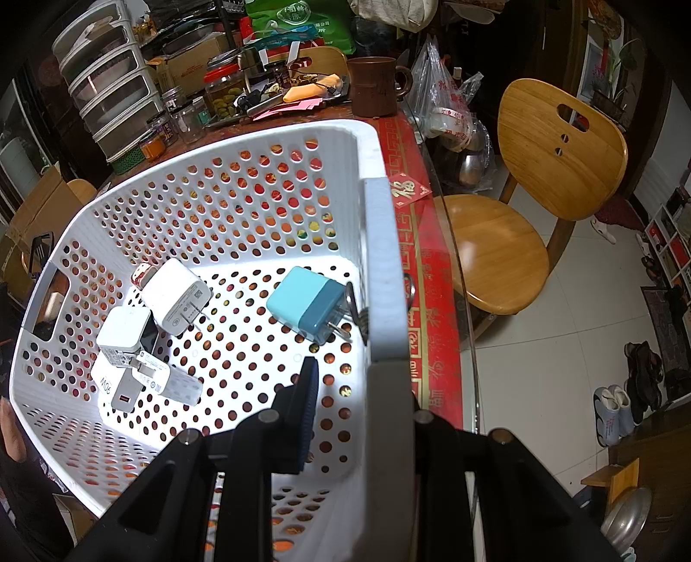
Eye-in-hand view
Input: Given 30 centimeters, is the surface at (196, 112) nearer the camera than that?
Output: no
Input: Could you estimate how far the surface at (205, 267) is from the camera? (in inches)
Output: Depth: 9.9 inches.
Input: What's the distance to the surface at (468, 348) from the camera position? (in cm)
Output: I'd say 19.5 centimeters.
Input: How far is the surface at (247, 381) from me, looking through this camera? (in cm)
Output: Approximately 19.6 centimeters.
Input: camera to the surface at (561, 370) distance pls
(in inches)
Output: Its depth is about 32.1 inches.
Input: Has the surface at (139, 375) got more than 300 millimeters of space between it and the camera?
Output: no
